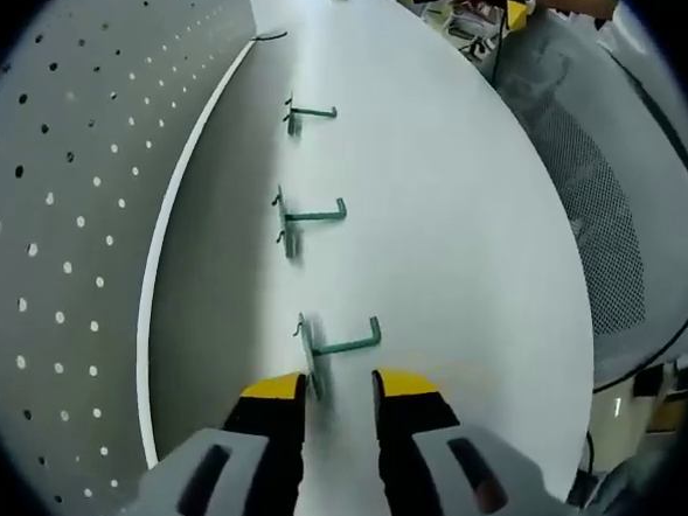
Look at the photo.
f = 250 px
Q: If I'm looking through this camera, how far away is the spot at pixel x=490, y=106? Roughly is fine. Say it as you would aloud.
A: Twenty-one centimetres
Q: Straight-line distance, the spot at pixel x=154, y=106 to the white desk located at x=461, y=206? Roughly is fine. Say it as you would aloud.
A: Twenty-four centimetres
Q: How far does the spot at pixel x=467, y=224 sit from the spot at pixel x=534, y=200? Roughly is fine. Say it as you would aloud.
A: Nine centimetres
